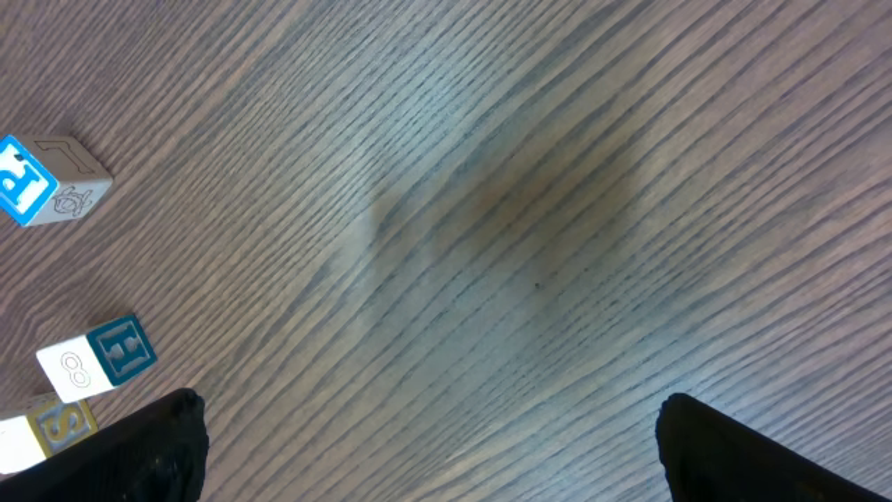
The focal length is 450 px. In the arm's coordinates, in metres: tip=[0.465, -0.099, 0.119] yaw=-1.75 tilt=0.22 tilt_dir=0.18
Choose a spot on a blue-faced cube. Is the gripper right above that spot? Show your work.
Blue-faced cube: at (53, 179)
Going straight down, the gripper lands at: (464, 265)
Offset right in the image ≈ -0.187 m
Offset up in the image ≈ 0.040 m
Image right, in the arm's axes = (cos(yaw), sin(yaw)) = (cos(-1.75), sin(-1.75)) = (-0.178, -0.984)
Image up, in the arm's axes = (-sin(yaw), cos(yaw)) = (0.984, -0.178)
Move = offset right * image right + offset up * image up = -0.187 * (-0.178, -0.984) + 0.040 * (0.984, -0.178) = (0.073, 0.177) m
Goal = tip + move = (0.465, -0.099) + (0.073, 0.177) = (0.538, 0.078) m
Length of the move = sqrt(0.073^2 + 0.177^2) = 0.191 m
Lined up (within 0.02 m)? 0.191 >= 0.02, so no
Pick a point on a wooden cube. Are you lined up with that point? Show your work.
Wooden cube: at (48, 424)
Going straight down, the gripper lands at: (464, 265)
Offset right in the image ≈ -0.221 m
Offset up in the image ≈ -0.091 m
Image right, in the arm's axes = (cos(yaw), sin(yaw)) = (cos(-1.75), sin(-1.75)) = (-0.178, -0.984)
Image up, in the arm's axes = (-sin(yaw), cos(yaw)) = (0.984, -0.178)
Move = offset right * image right + offset up * image up = -0.221 * (-0.178, -0.984) + (-0.091) * (0.984, -0.178) = (-0.050, 0.234) m
Goal = tip + move = (0.465, -0.099) + (-0.050, 0.234) = (0.415, 0.135) m
Length of the move = sqrt((-0.050)^2 + 0.234^2) = 0.239 m
Lined up (within 0.02 m)? 0.239 >= 0.02, so no
